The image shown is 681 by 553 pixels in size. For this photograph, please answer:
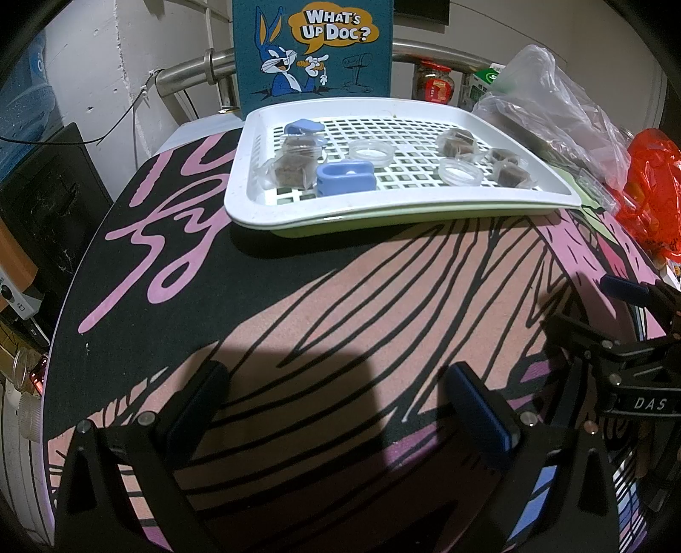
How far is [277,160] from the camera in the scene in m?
0.172

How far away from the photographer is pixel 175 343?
12.1 cm

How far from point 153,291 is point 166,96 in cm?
49.8

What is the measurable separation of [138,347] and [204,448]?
73 mm

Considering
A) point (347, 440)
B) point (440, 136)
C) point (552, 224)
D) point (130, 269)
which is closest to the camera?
point (347, 440)

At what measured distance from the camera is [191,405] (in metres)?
0.075

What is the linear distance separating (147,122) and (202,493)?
51.1 cm

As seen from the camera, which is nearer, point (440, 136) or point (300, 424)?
point (300, 424)

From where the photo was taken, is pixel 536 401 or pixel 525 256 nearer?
pixel 536 401

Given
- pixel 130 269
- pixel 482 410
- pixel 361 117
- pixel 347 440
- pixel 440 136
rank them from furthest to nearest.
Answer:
pixel 361 117, pixel 440 136, pixel 130 269, pixel 347 440, pixel 482 410

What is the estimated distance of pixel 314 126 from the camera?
0.208 meters

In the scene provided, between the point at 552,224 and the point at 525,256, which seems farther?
the point at 552,224

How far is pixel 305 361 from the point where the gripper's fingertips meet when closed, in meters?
0.019

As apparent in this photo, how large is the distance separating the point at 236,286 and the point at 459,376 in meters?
0.125

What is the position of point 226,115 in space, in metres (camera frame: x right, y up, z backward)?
(-0.208, 0.324, -0.381)

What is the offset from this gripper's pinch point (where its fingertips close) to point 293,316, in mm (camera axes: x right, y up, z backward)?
(-22, 20, -2)

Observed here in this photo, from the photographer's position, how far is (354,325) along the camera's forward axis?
129mm

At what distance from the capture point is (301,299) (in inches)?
5.46

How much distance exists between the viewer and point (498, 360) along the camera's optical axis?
0.115 meters

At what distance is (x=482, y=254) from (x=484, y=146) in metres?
0.214

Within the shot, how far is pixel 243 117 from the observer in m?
0.346

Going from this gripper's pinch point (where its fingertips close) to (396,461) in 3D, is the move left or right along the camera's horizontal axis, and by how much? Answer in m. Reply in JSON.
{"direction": "right", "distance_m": 0.025}

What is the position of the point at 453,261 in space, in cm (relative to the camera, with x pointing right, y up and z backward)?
(7.4, 1.7, -15.6)

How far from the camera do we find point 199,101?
49.0cm

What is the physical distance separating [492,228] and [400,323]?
0.122 meters

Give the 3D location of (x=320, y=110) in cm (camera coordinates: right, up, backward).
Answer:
(-2.2, 23.0, -28.2)

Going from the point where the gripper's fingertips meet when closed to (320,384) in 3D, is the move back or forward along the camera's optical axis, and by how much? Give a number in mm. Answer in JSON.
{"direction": "back", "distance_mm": 19}
